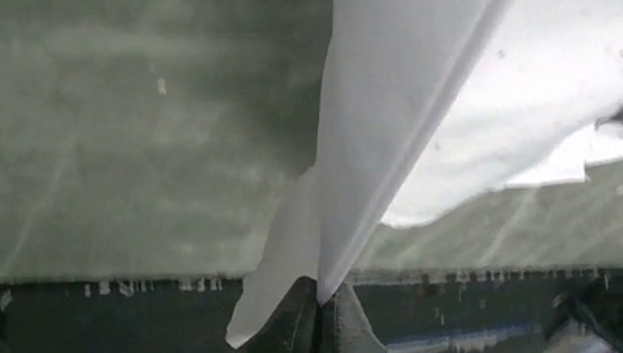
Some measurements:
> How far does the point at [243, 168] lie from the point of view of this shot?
21.7 centimetres
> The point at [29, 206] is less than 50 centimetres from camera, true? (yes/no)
yes
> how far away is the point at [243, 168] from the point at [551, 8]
10.7 centimetres
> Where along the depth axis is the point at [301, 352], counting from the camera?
9.7 centimetres
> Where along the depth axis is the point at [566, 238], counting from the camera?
39.3 centimetres
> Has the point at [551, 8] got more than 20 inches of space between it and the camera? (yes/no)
no
